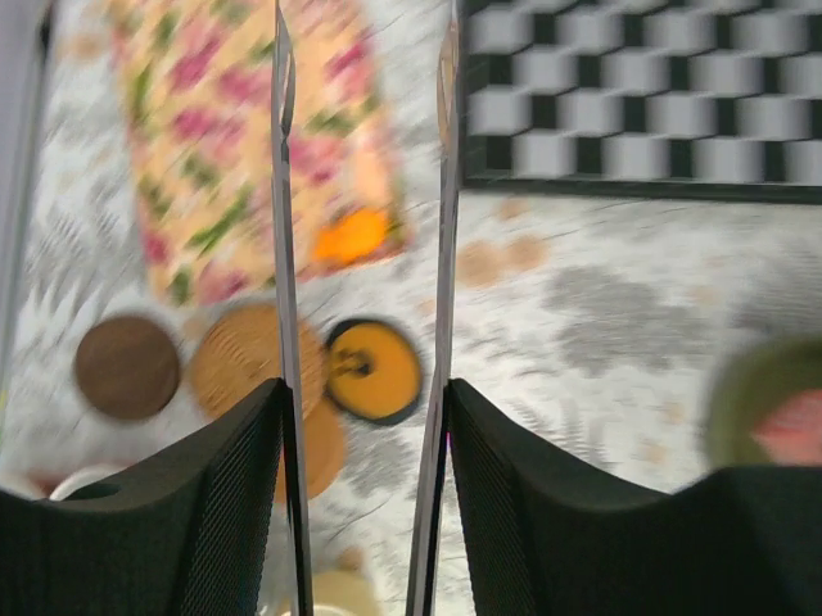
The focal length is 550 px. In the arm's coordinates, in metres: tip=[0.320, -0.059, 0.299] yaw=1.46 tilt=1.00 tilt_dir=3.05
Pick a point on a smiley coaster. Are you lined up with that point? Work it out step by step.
Smiley coaster: pixel (375, 371)
Going straight down, the gripper lands at: (385, 385)
Gap right in the image ≈ -0.008 m
Gap up in the image ≈ 0.011 m
Image right, in the arm's axes = (cos(yaw), sin(yaw)) = (cos(1.46), sin(1.46)) = (0.111, 0.994)
Image up, in the arm's axes = (-sin(yaw), cos(yaw)) = (-0.994, 0.111)
Move = gap right * image right + gap up * image up = -0.008 * (0.111, 0.994) + 0.011 * (-0.994, 0.111) = (-0.012, -0.007) m
Target = tip + move = (0.320, -0.059) + (-0.012, -0.007) = (0.308, -0.066) m
Distance to move = sqrt((-0.012)^2 + (-0.007)^2) = 0.014 m
Lined up (within 0.02 m)? 0.014 < 0.02, so yes
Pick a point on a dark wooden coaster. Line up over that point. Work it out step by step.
Dark wooden coaster: pixel (126, 356)
Going straight down, the gripper lands at: (385, 385)
Gap right in the image ≈ -0.209 m
Gap up in the image ≈ 0.022 m
Image right, in the arm's axes = (cos(yaw), sin(yaw)) = (cos(1.46), sin(1.46)) = (0.111, 0.994)
Image up, in the arm's axes = (-sin(yaw), cos(yaw)) = (-0.994, 0.111)
Move = gap right * image right + gap up * image up = -0.209 * (0.111, 0.994) + 0.022 * (-0.994, 0.111) = (-0.045, -0.205) m
Target = tip + move = (0.320, -0.059) + (-0.045, -0.205) = (0.275, -0.264) m
Distance to move = sqrt((-0.045)^2 + (-0.205)^2) = 0.210 m
Lined up already (within 0.02 m)? 0.210 >= 0.02, so no
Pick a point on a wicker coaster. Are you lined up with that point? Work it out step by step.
Wicker coaster: pixel (235, 359)
Going straight down, the gripper lands at: (385, 385)
Gap right in the image ≈ -0.119 m
Gap up in the image ≈ 0.020 m
Image right, in the arm's axes = (cos(yaw), sin(yaw)) = (cos(1.46), sin(1.46)) = (0.111, 0.994)
Image up, in the arm's axes = (-sin(yaw), cos(yaw)) = (-0.994, 0.111)
Move = gap right * image right + gap up * image up = -0.119 * (0.111, 0.994) + 0.020 * (-0.994, 0.111) = (-0.033, -0.116) m
Target = tip + move = (0.320, -0.059) + (-0.033, -0.116) = (0.287, -0.175) m
Distance to move = sqrt((-0.033)^2 + (-0.116)^2) = 0.121 m
Lined up (within 0.02 m)? 0.121 >= 0.02, so no
